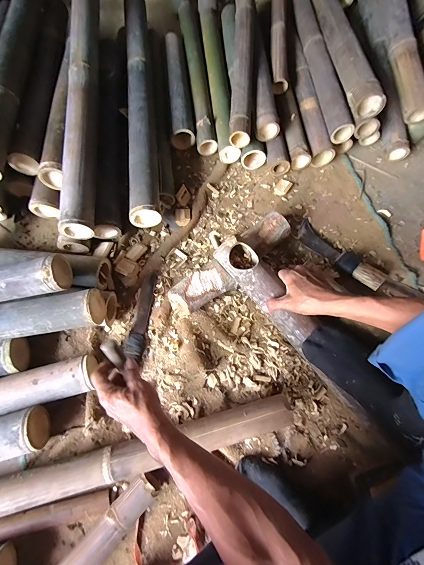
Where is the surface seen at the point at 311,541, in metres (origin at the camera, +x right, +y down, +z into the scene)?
(0.102, 0.267, 0.296)

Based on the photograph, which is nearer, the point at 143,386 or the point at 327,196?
the point at 143,386

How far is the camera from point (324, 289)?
0.501 metres

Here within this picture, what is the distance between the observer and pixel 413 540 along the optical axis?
0.320 metres

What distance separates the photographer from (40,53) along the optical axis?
73.7 cm

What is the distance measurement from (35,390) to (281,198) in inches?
28.79

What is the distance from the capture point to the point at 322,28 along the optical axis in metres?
0.826

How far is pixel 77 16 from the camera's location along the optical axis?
723mm

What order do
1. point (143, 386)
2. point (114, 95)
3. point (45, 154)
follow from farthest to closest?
point (114, 95) → point (45, 154) → point (143, 386)

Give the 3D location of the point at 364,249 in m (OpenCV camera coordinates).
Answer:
(0.385, -0.083, 0.721)

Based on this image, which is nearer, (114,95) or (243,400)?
(243,400)

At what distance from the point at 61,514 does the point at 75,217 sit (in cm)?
56.7

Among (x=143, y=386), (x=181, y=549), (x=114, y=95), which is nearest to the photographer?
(x=143, y=386)

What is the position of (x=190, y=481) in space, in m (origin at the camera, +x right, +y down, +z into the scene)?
(-0.026, 0.243, 0.344)

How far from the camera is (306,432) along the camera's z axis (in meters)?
0.583

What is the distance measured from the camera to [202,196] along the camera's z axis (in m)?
0.752

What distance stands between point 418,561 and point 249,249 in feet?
1.584

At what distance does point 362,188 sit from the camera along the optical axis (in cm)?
78.2

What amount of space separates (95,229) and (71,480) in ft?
1.601

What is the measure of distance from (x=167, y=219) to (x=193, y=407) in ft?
1.499

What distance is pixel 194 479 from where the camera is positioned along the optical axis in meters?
0.344

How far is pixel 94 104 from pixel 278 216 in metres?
0.526

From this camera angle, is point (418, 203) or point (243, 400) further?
point (418, 203)
